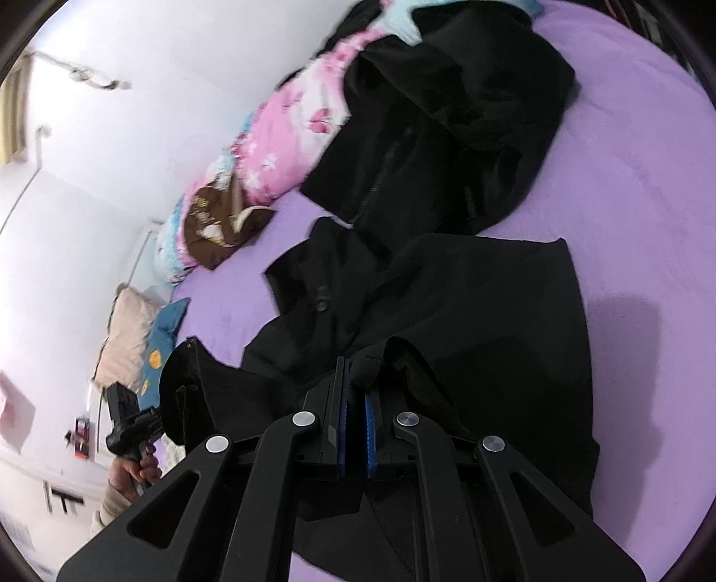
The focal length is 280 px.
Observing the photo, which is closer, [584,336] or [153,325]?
[584,336]

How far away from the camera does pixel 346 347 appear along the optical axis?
1.072 ft

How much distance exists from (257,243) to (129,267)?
3.902ft

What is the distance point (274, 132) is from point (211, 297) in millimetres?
573

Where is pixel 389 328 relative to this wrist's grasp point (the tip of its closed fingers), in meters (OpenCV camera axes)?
(0.036, -0.009, 0.153)

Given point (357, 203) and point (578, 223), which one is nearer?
point (578, 223)

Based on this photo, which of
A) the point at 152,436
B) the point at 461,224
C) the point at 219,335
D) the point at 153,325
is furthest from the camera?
the point at 153,325

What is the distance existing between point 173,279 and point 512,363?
1.534 m

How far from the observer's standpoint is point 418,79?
11.44 inches

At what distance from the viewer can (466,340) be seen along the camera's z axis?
0.676ft

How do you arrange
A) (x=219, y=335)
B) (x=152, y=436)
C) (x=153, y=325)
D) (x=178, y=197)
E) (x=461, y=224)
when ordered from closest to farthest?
(x=461, y=224), (x=152, y=436), (x=219, y=335), (x=153, y=325), (x=178, y=197)

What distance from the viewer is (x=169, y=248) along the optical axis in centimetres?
110.4

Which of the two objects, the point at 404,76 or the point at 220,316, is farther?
the point at 220,316

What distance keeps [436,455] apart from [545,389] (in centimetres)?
15.4

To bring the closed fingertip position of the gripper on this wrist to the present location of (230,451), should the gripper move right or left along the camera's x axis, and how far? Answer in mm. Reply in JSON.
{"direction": "left", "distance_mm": 34}

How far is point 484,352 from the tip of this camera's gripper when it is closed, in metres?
0.120

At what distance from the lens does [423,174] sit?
28.8 cm

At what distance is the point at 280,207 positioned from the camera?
0.703 meters

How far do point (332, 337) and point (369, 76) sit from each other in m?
0.434

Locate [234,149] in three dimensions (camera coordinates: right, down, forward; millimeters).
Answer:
(-432, -556, 826)

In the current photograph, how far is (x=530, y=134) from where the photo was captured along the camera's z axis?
0.765 feet

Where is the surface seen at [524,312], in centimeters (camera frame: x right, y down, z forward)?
(13.6, 0.8, 18.8)

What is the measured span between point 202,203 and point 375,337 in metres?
0.871

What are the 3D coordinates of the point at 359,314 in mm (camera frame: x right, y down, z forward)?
(7, 15, 311)

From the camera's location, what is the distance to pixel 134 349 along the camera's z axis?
106.8 cm

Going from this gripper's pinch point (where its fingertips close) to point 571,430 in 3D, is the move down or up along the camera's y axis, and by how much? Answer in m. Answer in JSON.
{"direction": "down", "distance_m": 0.053}

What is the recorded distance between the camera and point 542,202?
0.230 metres
